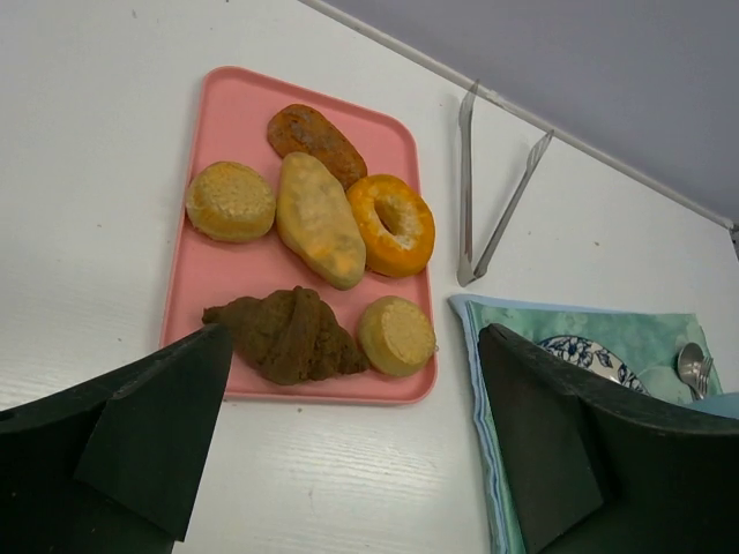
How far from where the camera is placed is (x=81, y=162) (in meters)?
0.34

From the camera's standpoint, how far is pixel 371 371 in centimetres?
36.9

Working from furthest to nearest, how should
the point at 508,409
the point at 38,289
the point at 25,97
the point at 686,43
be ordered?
the point at 686,43, the point at 25,97, the point at 38,289, the point at 508,409

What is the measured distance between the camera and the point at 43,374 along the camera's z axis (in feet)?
0.90

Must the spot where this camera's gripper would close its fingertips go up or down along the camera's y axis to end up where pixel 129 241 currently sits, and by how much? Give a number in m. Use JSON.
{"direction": "up", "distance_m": 0.047}

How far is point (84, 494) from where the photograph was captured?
0.248 feet

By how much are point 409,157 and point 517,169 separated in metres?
0.17

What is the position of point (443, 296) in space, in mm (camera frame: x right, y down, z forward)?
(69, 12, 437)

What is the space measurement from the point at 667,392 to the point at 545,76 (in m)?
0.43

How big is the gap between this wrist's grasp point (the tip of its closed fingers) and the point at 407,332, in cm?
21.0

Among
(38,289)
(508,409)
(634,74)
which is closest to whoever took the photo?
(508,409)

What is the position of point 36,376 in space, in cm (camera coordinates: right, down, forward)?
(-20.6, 5.7, 27.3)

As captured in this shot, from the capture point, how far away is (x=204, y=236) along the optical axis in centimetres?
35.2

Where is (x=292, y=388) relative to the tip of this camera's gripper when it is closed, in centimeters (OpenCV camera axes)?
(-5.4, 6.2, 18.6)

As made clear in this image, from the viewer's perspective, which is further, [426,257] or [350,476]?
[426,257]

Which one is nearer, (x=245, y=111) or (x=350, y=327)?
(x=350, y=327)

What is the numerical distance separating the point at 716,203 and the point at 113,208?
90.0 centimetres

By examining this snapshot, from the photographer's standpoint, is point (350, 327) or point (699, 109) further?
point (699, 109)

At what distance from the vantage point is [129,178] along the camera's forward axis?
1.138 ft

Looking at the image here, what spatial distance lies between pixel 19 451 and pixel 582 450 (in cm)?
8.8

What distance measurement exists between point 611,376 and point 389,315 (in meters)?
0.28

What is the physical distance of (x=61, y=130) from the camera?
13.34 inches

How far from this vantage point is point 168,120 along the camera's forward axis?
0.38 meters

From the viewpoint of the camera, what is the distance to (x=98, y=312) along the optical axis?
11.88 inches

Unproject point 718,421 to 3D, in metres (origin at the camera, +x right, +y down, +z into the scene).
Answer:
(0.053, 0.021, 0.069)

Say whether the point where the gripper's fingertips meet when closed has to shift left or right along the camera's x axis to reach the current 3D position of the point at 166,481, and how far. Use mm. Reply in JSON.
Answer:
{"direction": "left", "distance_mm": 43}

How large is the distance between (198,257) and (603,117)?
1.973 feet
